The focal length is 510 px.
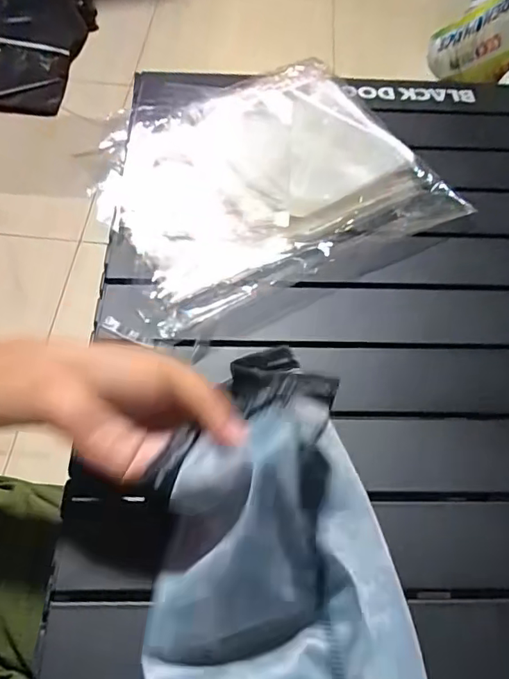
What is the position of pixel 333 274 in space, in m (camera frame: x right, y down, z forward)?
(0.066, -0.055, 0.432)

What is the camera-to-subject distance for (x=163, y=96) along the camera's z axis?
1.681 feet

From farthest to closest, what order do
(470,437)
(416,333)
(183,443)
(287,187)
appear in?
(287,187), (416,333), (470,437), (183,443)

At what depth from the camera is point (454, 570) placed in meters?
0.323

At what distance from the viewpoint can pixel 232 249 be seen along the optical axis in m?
0.444

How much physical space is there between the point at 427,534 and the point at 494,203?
0.322 m

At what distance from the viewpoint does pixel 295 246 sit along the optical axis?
16.60 inches

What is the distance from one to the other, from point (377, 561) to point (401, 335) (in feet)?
0.559

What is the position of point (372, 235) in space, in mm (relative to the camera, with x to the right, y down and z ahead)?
(106, -92, 458)

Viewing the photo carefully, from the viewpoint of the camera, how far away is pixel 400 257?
1.460 feet

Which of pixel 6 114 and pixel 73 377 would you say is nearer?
pixel 73 377

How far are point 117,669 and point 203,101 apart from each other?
0.473m

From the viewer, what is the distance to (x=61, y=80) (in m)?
1.275

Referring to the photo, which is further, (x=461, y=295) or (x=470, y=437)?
(x=461, y=295)

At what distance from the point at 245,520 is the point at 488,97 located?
0.554 metres

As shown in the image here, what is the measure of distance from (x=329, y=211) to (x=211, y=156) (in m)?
0.125

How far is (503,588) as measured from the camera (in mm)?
319

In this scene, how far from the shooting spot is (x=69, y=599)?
0.304 metres

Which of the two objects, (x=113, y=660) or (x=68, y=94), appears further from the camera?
(x=68, y=94)

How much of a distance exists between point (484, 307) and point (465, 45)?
1010 millimetres

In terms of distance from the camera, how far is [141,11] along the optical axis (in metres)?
1.391

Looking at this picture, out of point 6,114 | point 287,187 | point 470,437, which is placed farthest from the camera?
point 6,114

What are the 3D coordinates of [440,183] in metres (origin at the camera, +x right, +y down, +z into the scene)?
(0.174, -0.146, 0.480)
